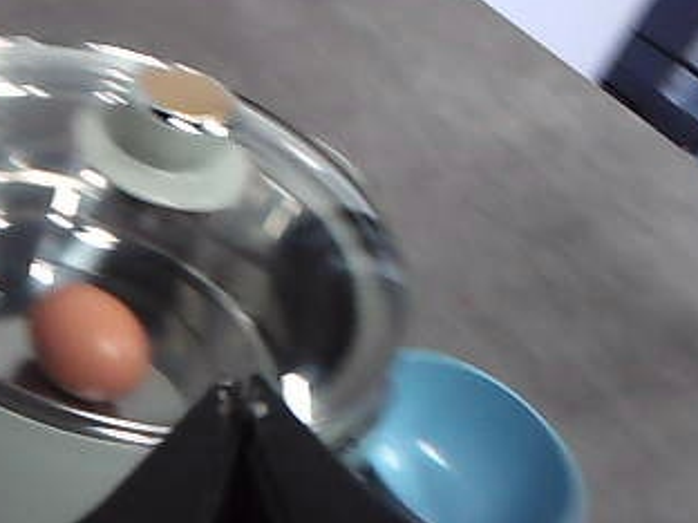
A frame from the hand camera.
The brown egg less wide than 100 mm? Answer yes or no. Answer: Yes
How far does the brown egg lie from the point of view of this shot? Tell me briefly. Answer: From the viewpoint of this photo, the brown egg is 411 mm away.
